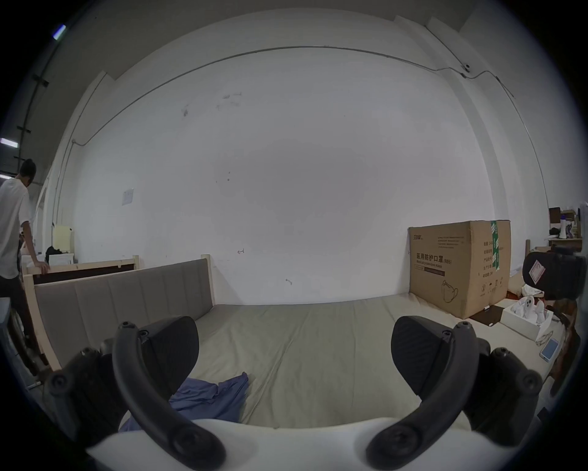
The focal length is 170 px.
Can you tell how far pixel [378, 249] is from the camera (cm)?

About 115.5 centimetres from the camera.

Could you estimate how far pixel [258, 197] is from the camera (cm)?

Its depth is about 120.7 centimetres.

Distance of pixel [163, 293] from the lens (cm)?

About 66.9 centimetres.

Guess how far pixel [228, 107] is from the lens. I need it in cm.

That's 124.4 centimetres.

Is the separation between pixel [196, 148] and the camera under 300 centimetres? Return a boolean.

true

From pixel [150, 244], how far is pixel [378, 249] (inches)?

Close to 76.4 inches.

